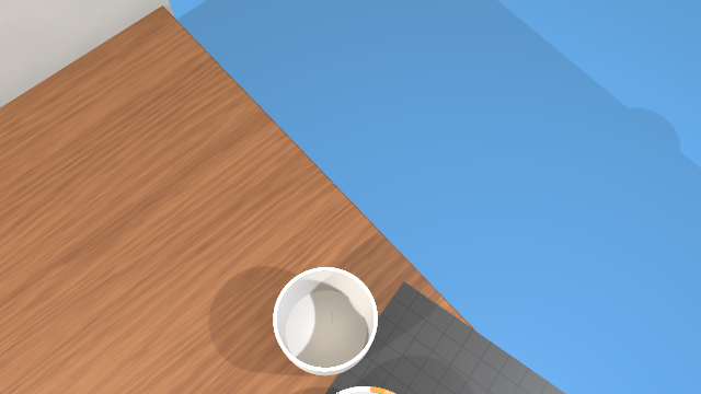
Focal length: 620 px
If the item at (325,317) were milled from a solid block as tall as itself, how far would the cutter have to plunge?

Approx. 7 centimeters

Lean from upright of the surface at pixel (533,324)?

Approx. 90°

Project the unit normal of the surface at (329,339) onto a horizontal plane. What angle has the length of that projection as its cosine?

Approx. 90°

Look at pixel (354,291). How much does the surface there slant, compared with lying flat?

Approx. 86°

